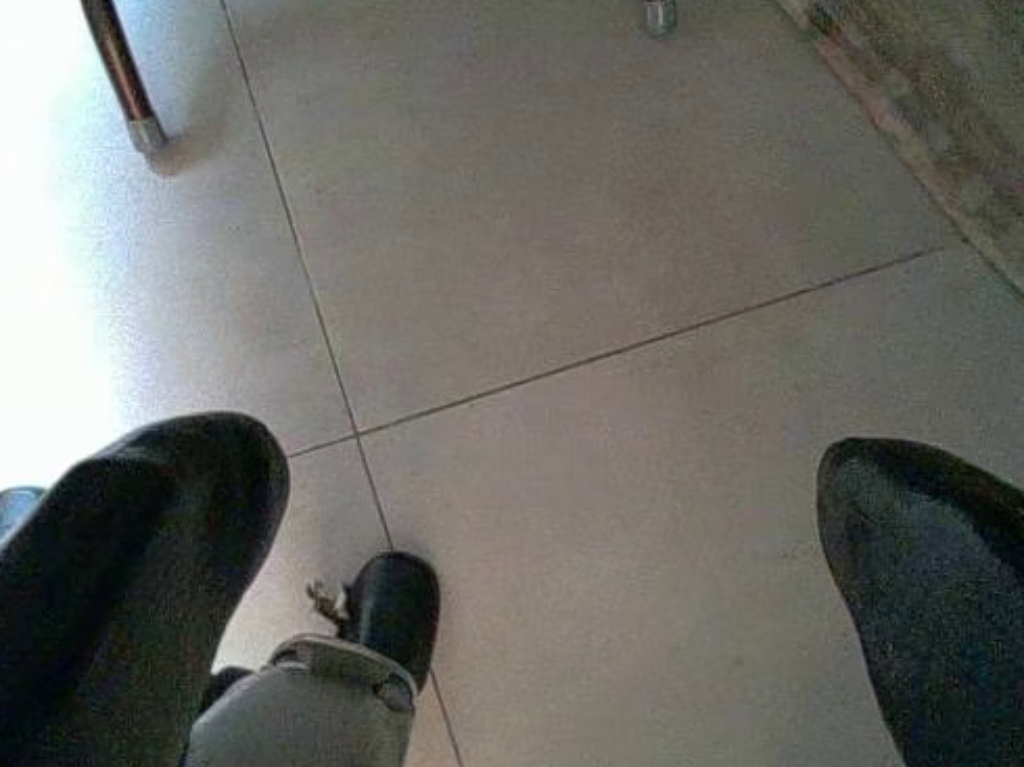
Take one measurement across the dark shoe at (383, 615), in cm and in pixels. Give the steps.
Actual size ≈ 6.4 cm
Edge pixels: (346, 608), (436, 626)
Size in pixels = sqrt((436 - 346)^2 + (626 - 608)^2) = 92 px
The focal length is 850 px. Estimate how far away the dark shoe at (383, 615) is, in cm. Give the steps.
Distance = focal length * actual size / size in pixels = 850 * 6.4 / 92 = 59.1 cm
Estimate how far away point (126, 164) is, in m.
0.653
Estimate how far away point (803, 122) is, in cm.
69.1
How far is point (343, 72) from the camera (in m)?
0.668
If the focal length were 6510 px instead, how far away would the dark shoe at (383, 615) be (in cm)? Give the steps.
Distance = focal length * actual size / size in pixels = 6510 * 6.4 / 92 = 452.9 cm
